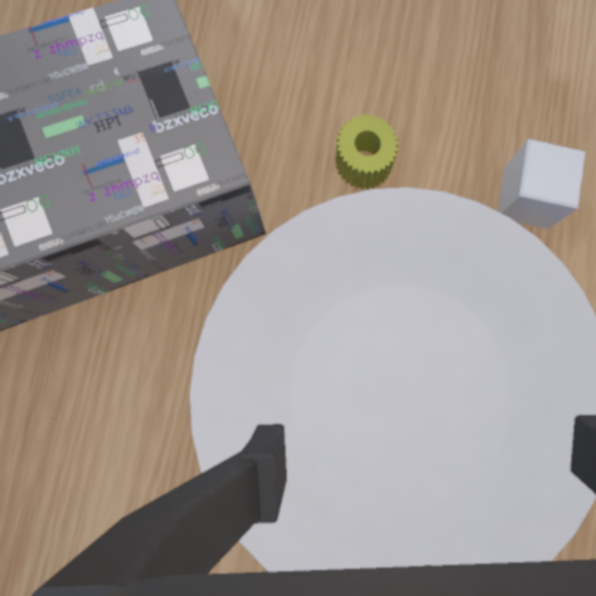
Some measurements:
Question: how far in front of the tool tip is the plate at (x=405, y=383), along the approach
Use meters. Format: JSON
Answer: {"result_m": 0.075}

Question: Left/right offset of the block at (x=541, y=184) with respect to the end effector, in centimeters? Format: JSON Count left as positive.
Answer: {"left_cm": -6.7}

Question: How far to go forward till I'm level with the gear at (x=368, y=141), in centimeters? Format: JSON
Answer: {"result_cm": 10.5}

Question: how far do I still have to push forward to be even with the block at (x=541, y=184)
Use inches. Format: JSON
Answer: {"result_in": 3.2}

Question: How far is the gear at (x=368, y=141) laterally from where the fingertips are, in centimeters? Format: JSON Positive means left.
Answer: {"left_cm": 1.5}

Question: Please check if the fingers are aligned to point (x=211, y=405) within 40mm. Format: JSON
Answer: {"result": false}

